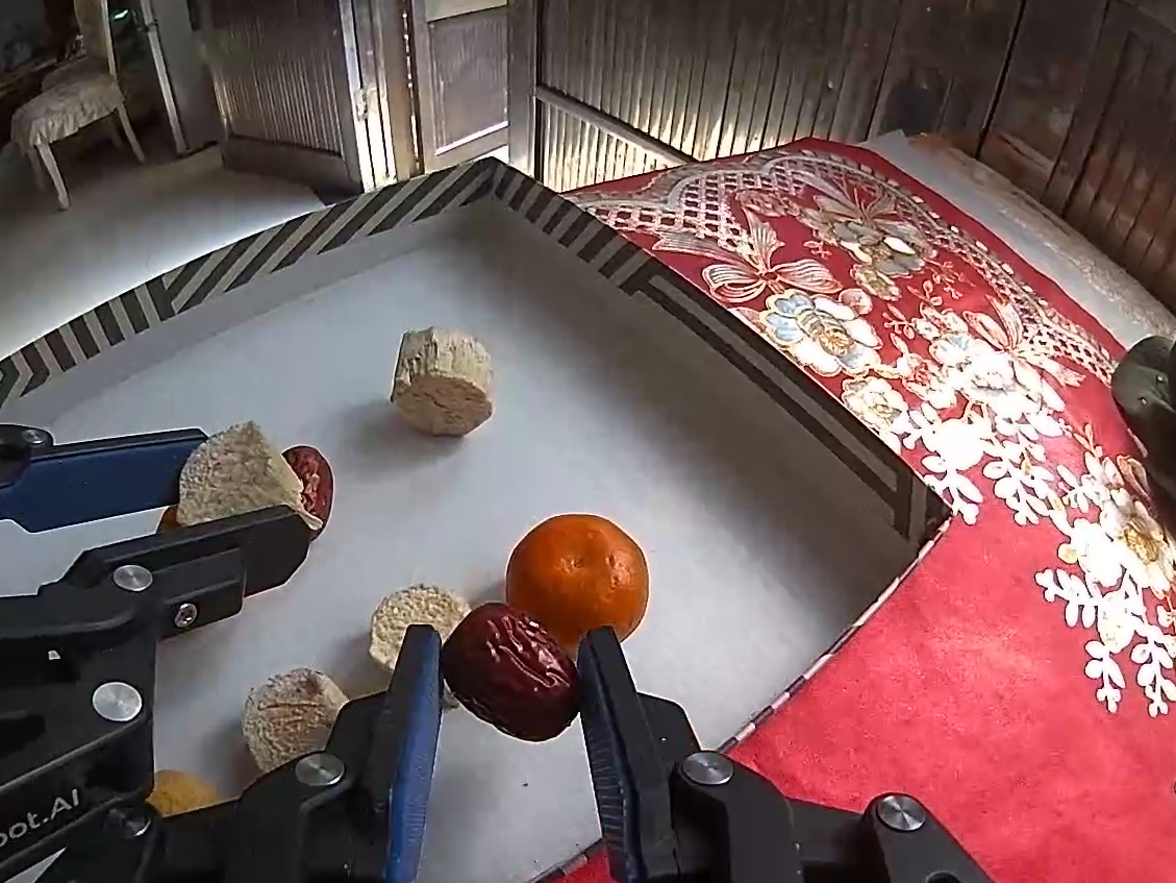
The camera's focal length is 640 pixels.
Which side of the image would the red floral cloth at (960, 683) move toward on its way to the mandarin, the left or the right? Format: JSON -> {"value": "left"}
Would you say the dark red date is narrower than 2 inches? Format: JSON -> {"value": true}
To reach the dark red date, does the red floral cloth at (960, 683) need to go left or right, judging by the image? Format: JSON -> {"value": "left"}
